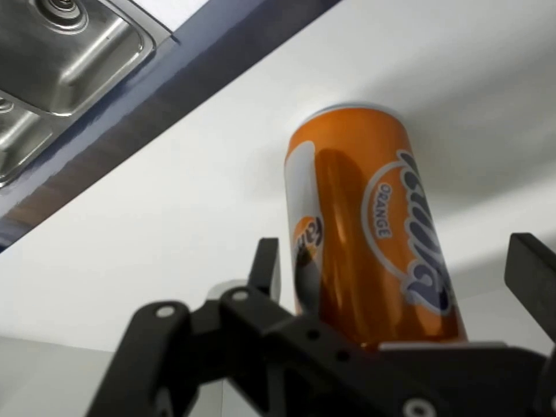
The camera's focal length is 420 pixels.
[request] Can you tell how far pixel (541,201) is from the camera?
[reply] approx. 245 millimeters
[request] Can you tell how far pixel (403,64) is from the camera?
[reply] approx. 155 millimeters
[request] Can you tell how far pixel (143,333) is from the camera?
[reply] approx. 103 millimeters
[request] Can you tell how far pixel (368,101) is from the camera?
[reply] approx. 169 millimeters
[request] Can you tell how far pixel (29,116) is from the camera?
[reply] approx. 1161 millimeters
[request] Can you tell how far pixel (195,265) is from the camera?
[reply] approx. 290 millimeters
